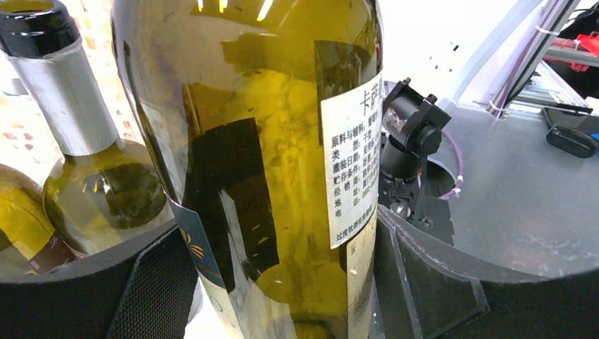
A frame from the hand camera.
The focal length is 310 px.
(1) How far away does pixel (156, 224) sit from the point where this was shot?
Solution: about 197 millimeters
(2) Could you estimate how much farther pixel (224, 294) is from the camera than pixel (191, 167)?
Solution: about 26 millimeters
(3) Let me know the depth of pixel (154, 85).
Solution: about 66 millimeters
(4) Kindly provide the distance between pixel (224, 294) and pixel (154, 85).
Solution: about 68 millimeters
